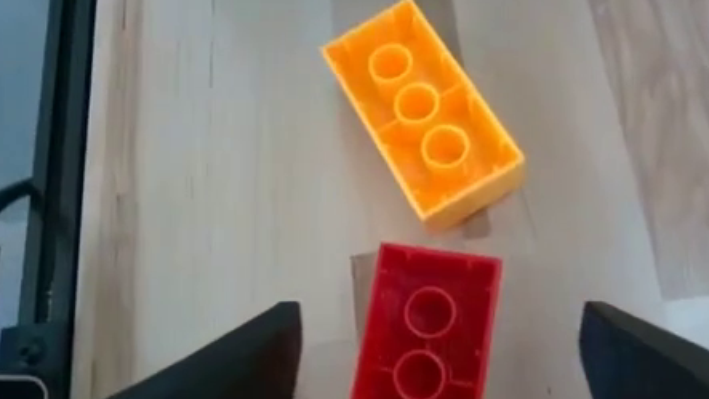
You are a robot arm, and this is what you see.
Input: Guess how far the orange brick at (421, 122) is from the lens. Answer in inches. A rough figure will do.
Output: 5
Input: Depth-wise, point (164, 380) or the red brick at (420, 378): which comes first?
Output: point (164, 380)
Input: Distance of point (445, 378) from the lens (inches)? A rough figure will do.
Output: 5
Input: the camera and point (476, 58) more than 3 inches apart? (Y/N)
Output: Y
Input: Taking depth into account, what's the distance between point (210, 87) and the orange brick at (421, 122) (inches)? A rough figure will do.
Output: 3
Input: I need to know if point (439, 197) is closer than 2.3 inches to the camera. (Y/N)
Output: N
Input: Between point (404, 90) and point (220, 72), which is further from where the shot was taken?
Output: point (220, 72)
